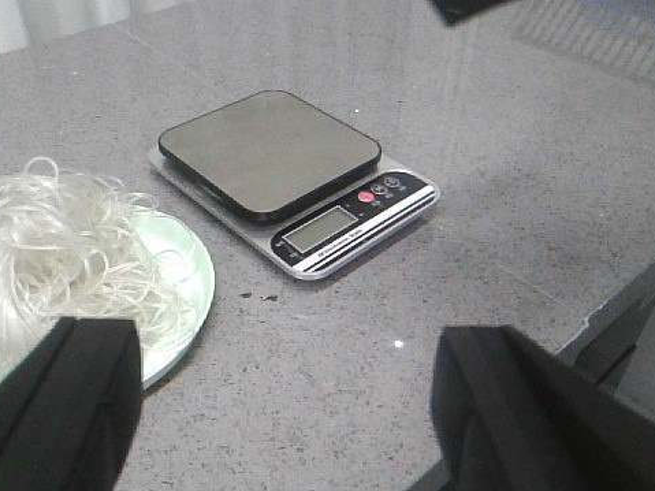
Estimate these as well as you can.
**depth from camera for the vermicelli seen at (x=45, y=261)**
Roughly 367mm.

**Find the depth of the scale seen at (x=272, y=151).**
About 518mm.

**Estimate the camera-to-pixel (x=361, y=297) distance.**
451mm from the camera.

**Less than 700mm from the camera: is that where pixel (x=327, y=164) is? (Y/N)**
Y.

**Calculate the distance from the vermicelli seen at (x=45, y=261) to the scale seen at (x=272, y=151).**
Around 206mm, point to point.

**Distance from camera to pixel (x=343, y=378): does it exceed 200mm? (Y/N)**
Y.

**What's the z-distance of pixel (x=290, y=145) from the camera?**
Depth: 524mm.

